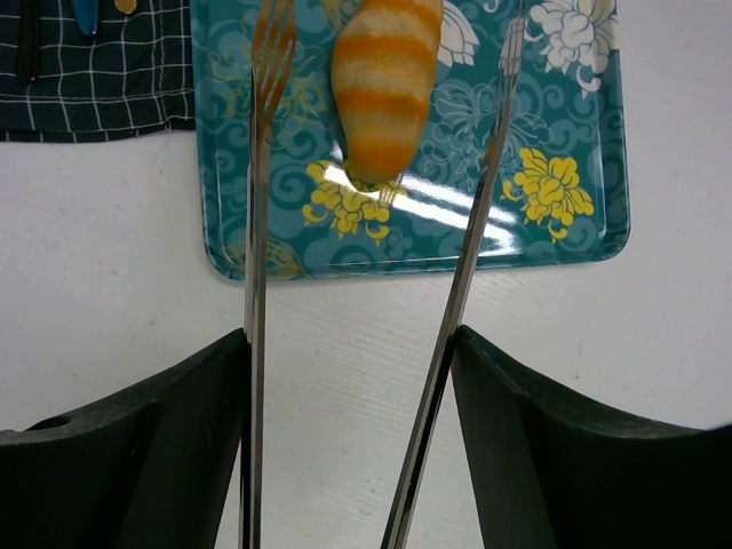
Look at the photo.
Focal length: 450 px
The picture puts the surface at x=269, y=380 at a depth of 26.8 centimeters.
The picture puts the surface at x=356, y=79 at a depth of 24.3 centimeters.
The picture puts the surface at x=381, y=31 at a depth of 24.1 centimeters.
